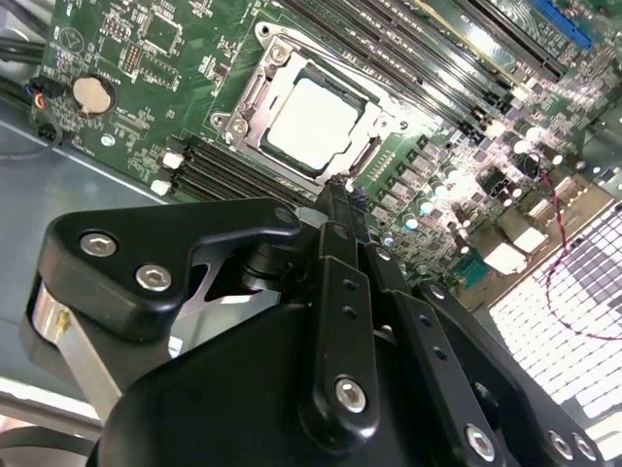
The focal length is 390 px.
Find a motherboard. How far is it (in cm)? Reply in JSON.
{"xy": [439, 106], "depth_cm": 22.0}
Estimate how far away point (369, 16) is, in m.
0.194
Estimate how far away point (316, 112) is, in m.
0.215
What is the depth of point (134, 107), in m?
0.222
